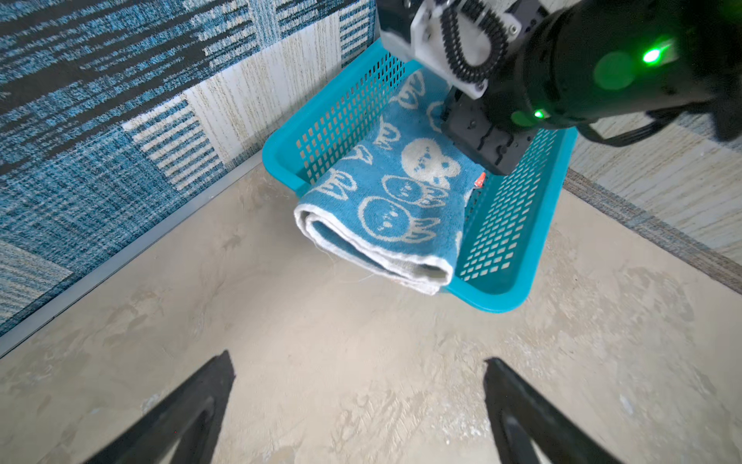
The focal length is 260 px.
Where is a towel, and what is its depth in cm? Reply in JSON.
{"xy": [380, 211], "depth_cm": 23.3}
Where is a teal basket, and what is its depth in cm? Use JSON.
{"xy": [511, 207], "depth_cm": 28.8}
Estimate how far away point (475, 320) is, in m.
0.291
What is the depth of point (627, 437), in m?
0.247
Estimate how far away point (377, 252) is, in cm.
20.6
